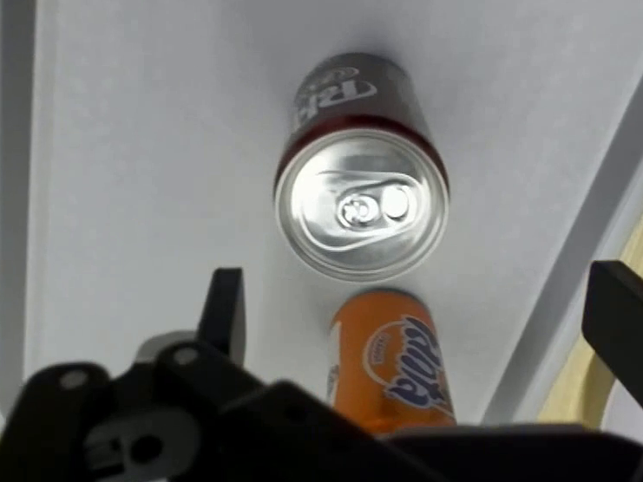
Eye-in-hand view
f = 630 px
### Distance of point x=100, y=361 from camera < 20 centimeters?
no

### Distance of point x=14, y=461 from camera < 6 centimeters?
no

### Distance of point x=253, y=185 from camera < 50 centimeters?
yes

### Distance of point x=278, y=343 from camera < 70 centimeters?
yes

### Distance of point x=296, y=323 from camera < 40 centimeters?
yes

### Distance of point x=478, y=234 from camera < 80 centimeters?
yes

